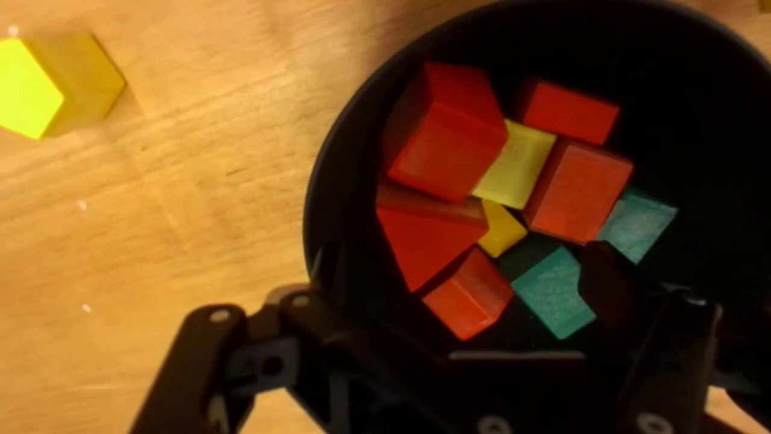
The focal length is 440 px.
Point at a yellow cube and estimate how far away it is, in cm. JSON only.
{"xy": [62, 83], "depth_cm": 17.9}
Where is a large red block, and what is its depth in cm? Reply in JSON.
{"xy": [446, 134], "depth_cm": 15.3}
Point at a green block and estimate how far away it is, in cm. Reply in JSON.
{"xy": [544, 287], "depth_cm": 19.5}
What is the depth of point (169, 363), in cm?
9.0
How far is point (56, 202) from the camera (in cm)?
24.6
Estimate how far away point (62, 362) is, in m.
0.298
